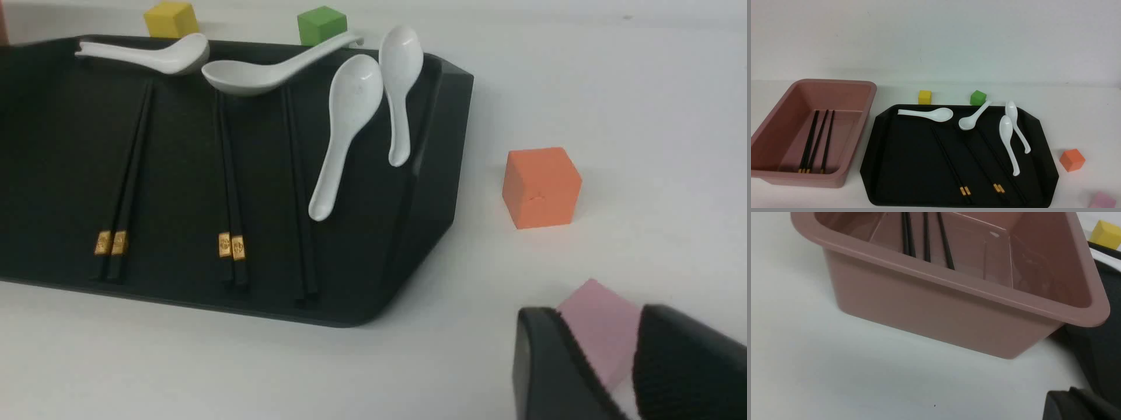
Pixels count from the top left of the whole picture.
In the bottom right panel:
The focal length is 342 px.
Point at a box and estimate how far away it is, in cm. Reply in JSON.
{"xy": [938, 315], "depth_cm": 25.5}
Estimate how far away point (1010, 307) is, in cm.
23.0
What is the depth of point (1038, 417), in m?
0.268
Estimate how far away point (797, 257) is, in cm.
31.0
